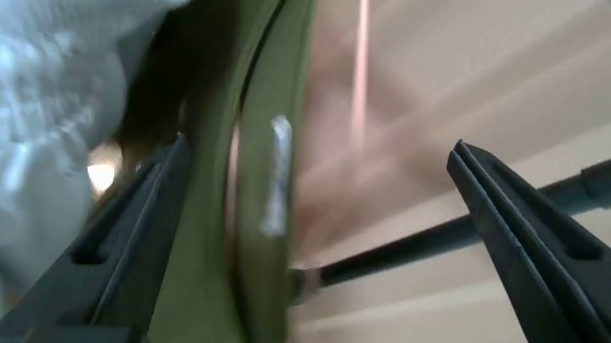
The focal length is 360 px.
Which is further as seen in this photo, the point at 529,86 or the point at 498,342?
the point at 498,342

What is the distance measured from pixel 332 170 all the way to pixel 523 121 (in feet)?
0.882

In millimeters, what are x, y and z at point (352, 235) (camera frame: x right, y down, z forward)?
(86, 116, 657)

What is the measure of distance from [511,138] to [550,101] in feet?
0.200

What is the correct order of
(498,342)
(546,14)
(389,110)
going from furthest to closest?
(498,342), (389,110), (546,14)

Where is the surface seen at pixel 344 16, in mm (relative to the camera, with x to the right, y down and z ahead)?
(45, -177, 410)

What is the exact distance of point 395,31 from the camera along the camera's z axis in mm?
395

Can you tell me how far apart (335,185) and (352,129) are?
0.122 metres

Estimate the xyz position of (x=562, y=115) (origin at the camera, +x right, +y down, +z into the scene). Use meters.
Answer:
(0.277, -0.060, 0.390)

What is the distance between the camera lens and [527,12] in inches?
13.28

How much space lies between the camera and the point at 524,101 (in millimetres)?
394

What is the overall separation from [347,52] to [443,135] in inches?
6.36

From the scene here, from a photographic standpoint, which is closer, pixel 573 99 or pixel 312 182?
pixel 573 99

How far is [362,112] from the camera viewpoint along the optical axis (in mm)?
483

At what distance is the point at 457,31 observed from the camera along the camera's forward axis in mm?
370

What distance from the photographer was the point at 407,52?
0.405 m

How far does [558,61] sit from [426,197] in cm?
24.7

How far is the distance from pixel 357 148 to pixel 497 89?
0.198 meters

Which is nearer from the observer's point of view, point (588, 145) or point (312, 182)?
point (588, 145)

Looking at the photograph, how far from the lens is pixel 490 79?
0.390 m

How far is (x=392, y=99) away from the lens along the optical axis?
45.3cm

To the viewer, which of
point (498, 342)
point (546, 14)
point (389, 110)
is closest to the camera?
point (546, 14)

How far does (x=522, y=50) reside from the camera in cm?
36.0
